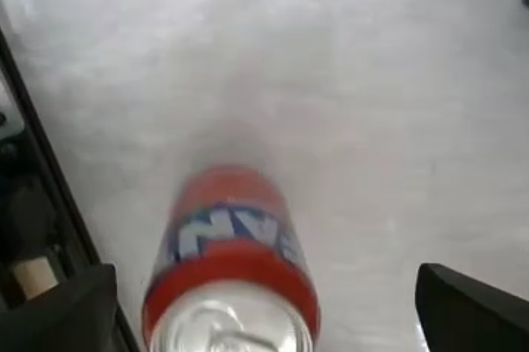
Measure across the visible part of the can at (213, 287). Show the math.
Real size ≈ 5.8 cm
Endpoints: (153, 274), (318, 311)
Apparent size = √((318 − 153)² + (311 − 274)²) = 169 px
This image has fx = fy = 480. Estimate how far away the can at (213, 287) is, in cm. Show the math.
Distance from the camera = focal length × real size ÷ apparent size = 480 × 5.8 ÷ 169 = 16.5 cm
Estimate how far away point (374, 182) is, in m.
0.266
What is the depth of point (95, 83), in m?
0.250
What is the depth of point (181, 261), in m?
0.164
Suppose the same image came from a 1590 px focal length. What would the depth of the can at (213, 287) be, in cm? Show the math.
Distance from the camera = focal length × real size ÷ apparent size = 1590 × 5.8 ÷ 169 = 54.6 cm
